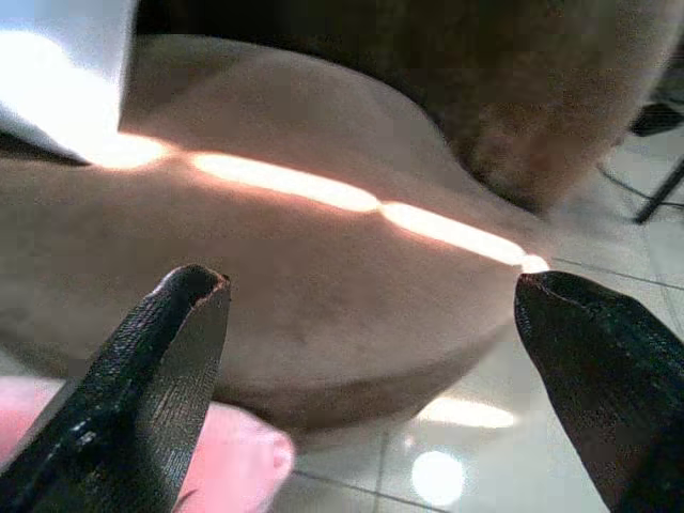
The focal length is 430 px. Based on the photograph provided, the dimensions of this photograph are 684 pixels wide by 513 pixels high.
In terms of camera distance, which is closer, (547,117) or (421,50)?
(547,117)

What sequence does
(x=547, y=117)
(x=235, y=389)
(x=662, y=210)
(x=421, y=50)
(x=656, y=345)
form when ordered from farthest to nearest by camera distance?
(x=662, y=210) > (x=421, y=50) > (x=547, y=117) > (x=235, y=389) > (x=656, y=345)

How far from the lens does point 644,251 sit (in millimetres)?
999

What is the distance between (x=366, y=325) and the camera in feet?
1.170

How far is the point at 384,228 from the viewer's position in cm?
40.1

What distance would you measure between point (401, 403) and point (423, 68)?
0.410 meters

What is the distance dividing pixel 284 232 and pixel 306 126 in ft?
0.535

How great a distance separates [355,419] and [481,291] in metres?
0.178

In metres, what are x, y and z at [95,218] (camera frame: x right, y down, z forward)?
(-0.202, -0.028, 0.359)

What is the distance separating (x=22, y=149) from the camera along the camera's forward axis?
1.264 ft

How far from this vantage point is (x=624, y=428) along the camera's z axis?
0.223ft

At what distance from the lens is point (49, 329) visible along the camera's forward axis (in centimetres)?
33.8

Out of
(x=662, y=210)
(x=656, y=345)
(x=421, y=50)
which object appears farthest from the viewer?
(x=662, y=210)

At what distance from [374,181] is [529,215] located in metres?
0.186

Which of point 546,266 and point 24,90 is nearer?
point 24,90

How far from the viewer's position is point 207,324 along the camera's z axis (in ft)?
0.277

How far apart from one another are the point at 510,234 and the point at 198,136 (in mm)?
332

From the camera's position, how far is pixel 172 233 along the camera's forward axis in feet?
1.181

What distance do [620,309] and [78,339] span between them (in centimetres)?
36.7

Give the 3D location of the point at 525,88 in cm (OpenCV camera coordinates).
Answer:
(17.9, -15.9, 41.8)

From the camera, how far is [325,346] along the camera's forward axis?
1.137ft

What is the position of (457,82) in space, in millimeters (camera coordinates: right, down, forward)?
(137, -197, 504)

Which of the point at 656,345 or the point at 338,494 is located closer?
the point at 656,345
